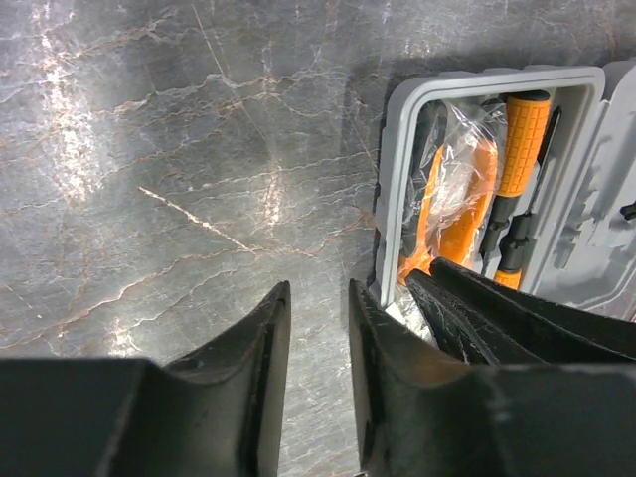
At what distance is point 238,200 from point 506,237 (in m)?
0.17

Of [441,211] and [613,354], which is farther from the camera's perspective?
[441,211]

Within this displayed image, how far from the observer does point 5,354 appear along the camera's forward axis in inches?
7.16

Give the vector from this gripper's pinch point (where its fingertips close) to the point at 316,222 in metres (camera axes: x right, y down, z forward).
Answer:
(-0.002, -0.029, 0.058)

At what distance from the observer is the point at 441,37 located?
0.581ft

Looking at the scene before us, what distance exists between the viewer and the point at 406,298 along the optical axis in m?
0.23

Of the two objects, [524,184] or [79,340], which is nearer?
[79,340]

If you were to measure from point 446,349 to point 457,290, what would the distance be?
2.8 cm

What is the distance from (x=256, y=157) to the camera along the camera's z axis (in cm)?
17.6

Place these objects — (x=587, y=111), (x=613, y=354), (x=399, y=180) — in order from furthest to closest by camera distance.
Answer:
(x=587, y=111) > (x=399, y=180) > (x=613, y=354)

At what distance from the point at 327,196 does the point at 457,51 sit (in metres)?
0.09

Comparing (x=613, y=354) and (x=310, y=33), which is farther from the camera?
(x=310, y=33)

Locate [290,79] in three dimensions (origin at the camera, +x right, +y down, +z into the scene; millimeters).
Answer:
(-14, -67, 163)

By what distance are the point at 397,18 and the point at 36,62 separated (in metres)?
0.14

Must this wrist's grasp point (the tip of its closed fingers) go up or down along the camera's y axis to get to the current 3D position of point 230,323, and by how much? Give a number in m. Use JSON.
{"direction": "down", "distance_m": 0.028}

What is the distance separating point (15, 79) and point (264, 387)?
13.4 centimetres

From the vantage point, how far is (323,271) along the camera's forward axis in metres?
0.23

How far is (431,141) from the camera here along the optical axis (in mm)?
176

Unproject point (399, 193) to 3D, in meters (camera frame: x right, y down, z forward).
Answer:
(0.036, -0.022, 0.184)

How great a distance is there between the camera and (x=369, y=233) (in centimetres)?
22.5

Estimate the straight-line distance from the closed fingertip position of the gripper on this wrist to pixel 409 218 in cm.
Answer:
7.1

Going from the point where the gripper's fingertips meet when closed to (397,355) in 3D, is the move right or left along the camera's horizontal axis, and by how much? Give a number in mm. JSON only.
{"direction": "right", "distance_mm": 17}

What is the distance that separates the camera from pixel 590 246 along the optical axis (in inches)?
11.73

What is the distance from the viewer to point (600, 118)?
0.21 meters

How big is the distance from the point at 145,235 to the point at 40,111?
0.06 metres

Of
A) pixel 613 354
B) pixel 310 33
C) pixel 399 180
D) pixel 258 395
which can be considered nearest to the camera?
pixel 258 395

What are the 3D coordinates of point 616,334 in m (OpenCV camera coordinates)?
(0.099, 0.032, 0.130)
